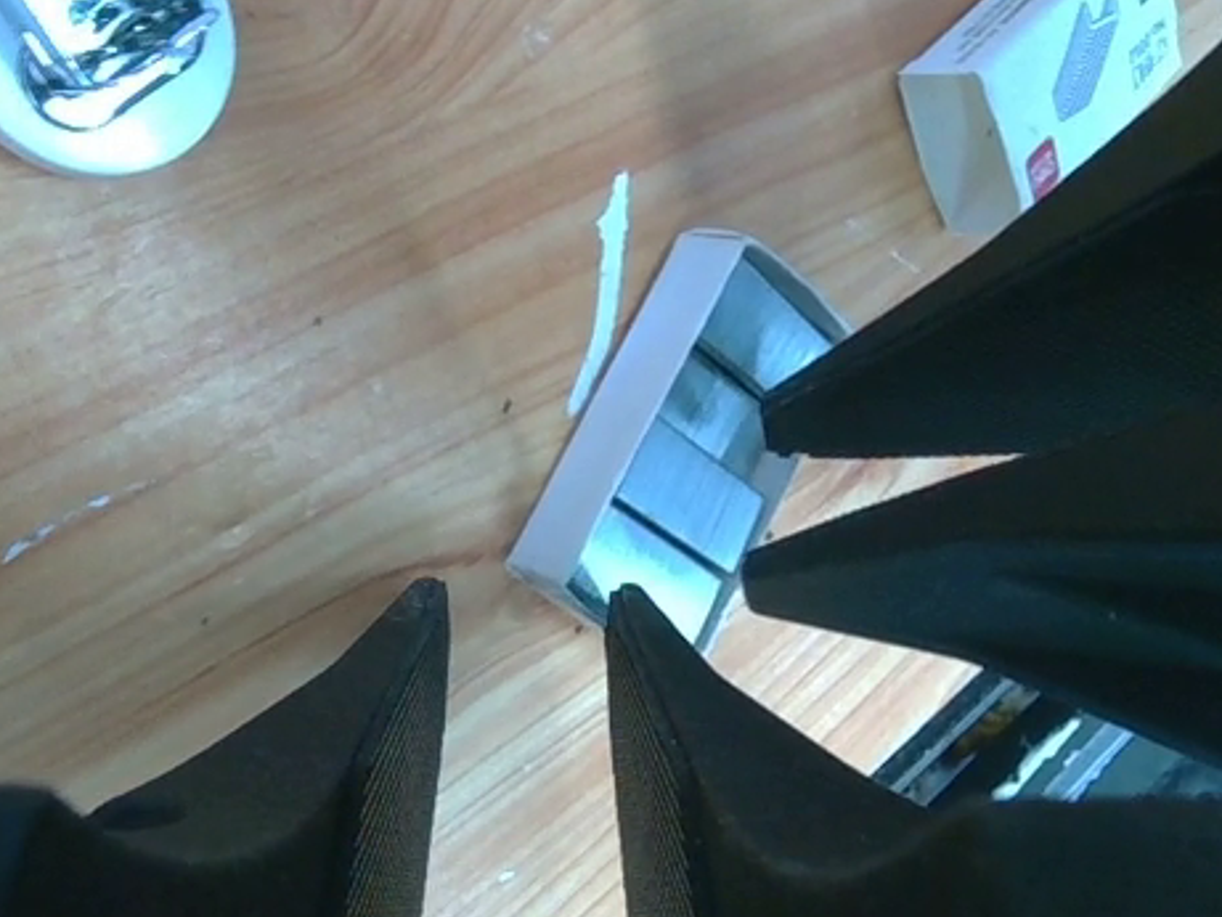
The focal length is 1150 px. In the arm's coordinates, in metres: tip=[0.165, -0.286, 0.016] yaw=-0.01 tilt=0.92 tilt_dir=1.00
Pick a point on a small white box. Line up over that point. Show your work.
Small white box: pixel (1048, 67)
Where the gripper would land: (481, 591)
Offset right in the picture ≈ 0.093 m
Offset up in the picture ≈ 0.078 m
Picture right, in the arm's axes = (cos(yaw), sin(yaw)) = (cos(-0.01), sin(-0.01)) = (1.000, -0.010)
Picture up, in the arm's axes = (-sin(yaw), cos(yaw)) = (0.010, 1.000)
Move = offset right * picture right + offset up * picture up = 0.093 * (1.000, -0.010) + 0.078 * (0.010, 1.000) = (0.094, 0.077) m
Goal = tip + move = (0.165, -0.286) + (0.094, 0.077) = (0.259, -0.209) m
Length of the move = sqrt(0.094^2 + 0.077^2) = 0.122 m
Lined up already (within 0.02 m)? 0.122 >= 0.02, so no
